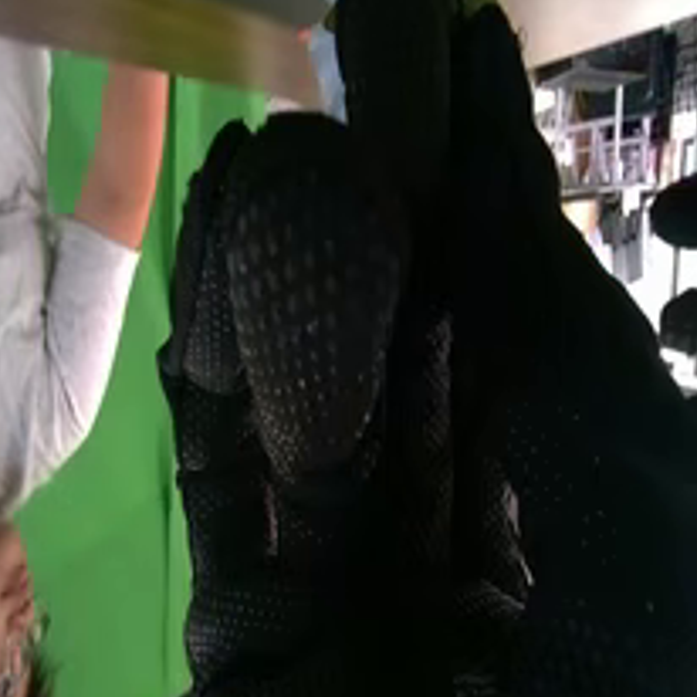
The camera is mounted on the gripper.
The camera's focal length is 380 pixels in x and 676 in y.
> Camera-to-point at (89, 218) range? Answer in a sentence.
It's roughly 500 millimetres from the lens.
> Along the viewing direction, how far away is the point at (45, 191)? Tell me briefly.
540 millimetres.
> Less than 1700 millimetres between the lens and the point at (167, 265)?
yes
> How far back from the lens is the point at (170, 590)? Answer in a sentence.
That's 1215 millimetres.
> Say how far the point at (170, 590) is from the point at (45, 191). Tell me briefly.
About 888 millimetres apart.
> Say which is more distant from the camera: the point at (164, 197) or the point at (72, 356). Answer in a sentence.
The point at (164, 197) sits farther back.
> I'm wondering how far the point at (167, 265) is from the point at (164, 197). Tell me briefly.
Close to 104 millimetres.
